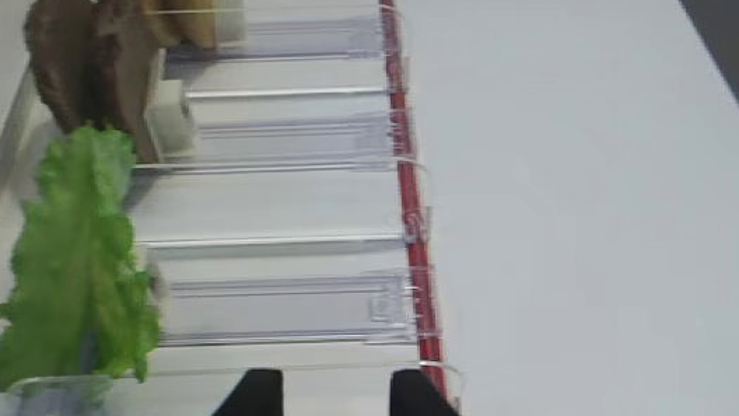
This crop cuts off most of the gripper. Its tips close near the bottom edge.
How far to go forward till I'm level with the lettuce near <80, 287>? ~5.6in
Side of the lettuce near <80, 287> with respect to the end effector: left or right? left
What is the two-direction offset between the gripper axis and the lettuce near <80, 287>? left by 4.0in and down by 1.6in
